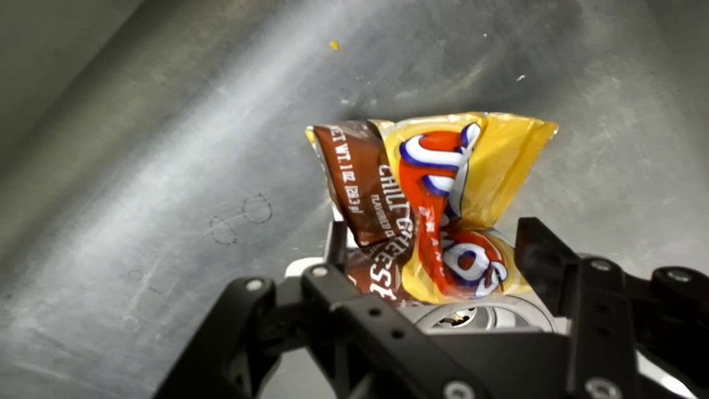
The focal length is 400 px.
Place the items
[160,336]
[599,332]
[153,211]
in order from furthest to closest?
[160,336] > [153,211] > [599,332]

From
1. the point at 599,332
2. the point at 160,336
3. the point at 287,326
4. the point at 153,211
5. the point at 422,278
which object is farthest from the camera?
the point at 160,336

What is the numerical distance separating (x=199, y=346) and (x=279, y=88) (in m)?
0.129

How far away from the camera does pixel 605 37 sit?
0.191 m

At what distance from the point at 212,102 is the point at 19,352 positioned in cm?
18.8

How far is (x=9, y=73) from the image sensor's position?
168 millimetres

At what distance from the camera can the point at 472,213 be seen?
182 mm

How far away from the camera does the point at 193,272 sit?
0.743 feet

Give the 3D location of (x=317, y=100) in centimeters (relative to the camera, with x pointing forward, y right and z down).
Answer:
(19.2, -2.0, -4.5)

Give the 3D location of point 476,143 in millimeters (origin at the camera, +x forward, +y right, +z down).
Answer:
(167, 49, -21)

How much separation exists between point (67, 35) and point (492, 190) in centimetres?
19.0

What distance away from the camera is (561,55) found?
0.194 meters

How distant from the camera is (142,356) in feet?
0.808

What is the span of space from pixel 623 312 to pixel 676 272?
0.123ft

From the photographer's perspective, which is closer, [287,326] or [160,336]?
[287,326]

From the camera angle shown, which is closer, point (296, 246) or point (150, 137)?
point (150, 137)

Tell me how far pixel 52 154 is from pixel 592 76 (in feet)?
0.855

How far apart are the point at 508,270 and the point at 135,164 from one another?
0.183 metres

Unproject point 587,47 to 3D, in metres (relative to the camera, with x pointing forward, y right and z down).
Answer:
(0.193, 0.109, -0.070)

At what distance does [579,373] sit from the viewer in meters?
0.072

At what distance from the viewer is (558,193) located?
0.752 feet

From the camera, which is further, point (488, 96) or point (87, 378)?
point (87, 378)

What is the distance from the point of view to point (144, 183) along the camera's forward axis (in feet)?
0.657
